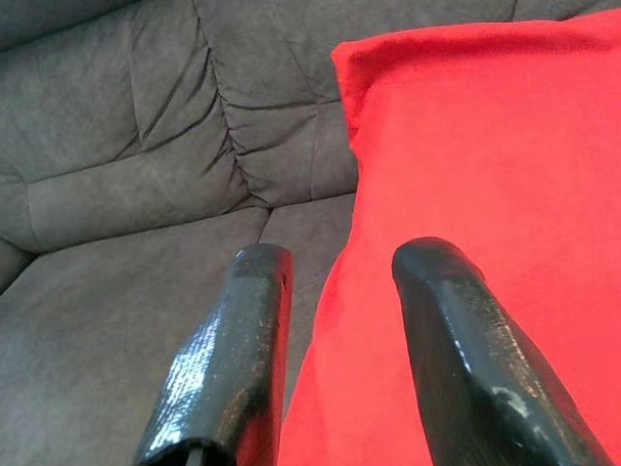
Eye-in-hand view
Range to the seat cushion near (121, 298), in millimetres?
around 557 mm
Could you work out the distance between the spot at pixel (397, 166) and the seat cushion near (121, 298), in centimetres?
around 40.5 cm
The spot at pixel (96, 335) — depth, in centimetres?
around 51.4 cm
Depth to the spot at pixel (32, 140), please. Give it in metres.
around 0.652 m
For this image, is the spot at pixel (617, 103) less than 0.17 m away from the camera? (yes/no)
no
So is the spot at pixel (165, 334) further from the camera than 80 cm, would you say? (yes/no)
no
